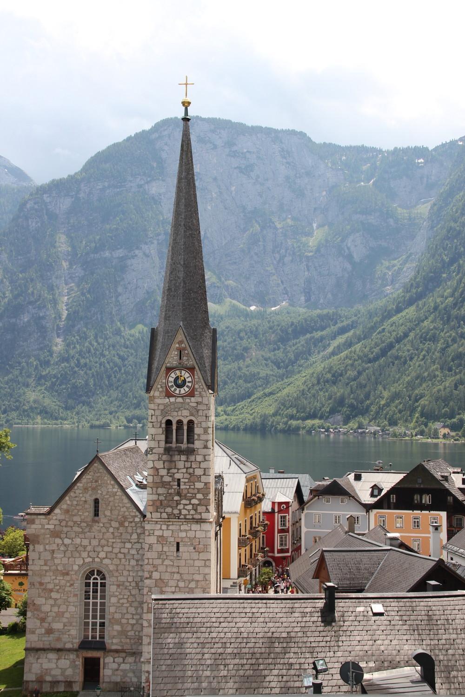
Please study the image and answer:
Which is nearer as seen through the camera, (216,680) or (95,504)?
(216,680)

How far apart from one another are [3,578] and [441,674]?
3369cm

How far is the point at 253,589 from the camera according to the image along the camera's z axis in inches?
2051

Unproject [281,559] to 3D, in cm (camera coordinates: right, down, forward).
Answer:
(418, 1816, 6725)

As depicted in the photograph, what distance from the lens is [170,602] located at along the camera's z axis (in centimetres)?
2269

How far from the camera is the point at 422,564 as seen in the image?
103ft

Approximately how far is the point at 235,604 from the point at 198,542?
849 cm

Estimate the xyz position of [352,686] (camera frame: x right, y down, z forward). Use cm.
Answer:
(301, 846, 1958)

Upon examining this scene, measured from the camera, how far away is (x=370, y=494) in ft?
237

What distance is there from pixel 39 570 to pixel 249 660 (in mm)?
13358

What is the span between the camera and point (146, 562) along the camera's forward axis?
3106 centimetres

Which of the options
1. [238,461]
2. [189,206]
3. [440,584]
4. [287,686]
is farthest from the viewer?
[238,461]

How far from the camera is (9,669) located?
3362 cm

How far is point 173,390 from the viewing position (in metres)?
32.0

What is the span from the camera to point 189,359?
1262 inches

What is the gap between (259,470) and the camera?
62.8 metres

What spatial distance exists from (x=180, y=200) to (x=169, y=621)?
60.9 ft

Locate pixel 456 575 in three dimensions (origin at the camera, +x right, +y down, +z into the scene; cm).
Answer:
(924, 938, 3225)

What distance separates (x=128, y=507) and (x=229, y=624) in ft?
34.5

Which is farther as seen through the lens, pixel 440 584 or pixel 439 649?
pixel 440 584

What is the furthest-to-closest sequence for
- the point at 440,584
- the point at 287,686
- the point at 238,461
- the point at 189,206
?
the point at 238,461 → the point at 189,206 → the point at 440,584 → the point at 287,686

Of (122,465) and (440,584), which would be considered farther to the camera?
(122,465)

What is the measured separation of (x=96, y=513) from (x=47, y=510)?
2.01m
